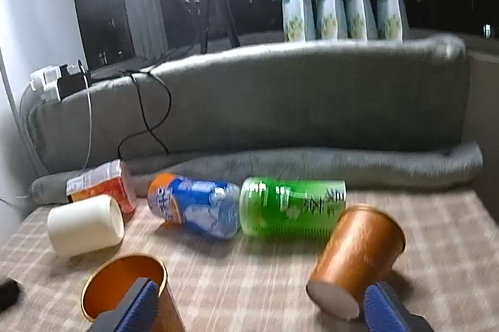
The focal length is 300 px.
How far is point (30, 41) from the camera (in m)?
0.489
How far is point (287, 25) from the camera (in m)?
0.505
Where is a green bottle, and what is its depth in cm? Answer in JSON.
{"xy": [272, 206], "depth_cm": 31.4}
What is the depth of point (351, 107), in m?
0.397
